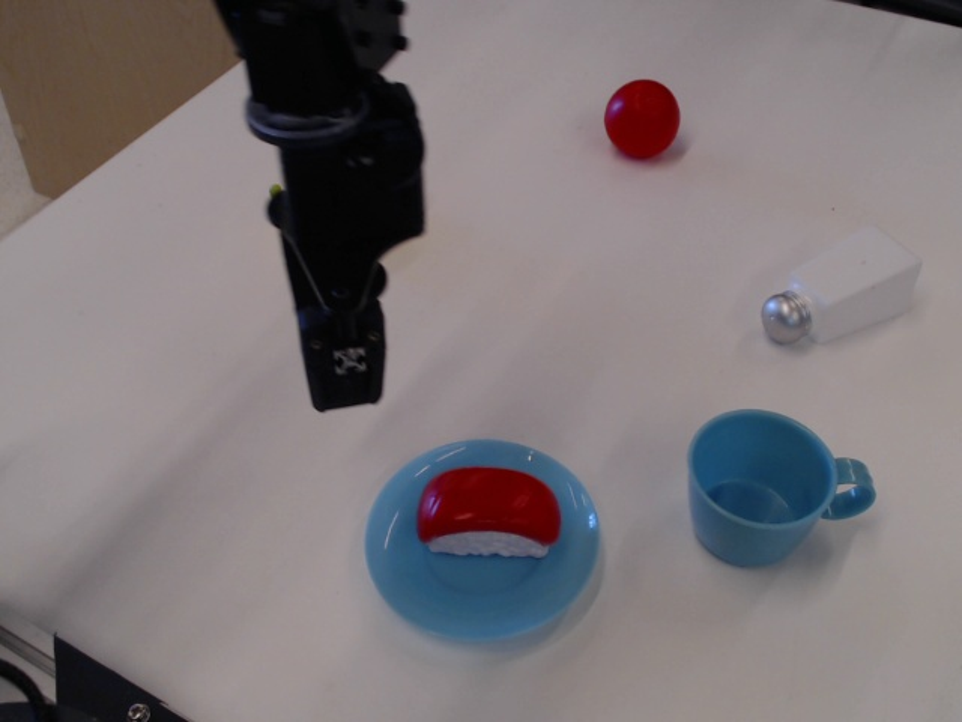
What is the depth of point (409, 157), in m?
0.305
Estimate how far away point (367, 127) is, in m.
0.293
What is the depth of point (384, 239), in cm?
32.0
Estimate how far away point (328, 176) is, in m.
0.301
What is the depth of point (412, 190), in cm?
31.4
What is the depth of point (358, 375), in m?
0.340
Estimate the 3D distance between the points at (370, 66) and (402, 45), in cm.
2.2
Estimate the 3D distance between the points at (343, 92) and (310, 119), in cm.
1.4
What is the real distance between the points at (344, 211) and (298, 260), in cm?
6.6
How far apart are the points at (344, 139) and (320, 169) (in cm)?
1.5
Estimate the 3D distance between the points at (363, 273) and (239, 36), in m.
0.083
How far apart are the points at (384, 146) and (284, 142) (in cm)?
3.3
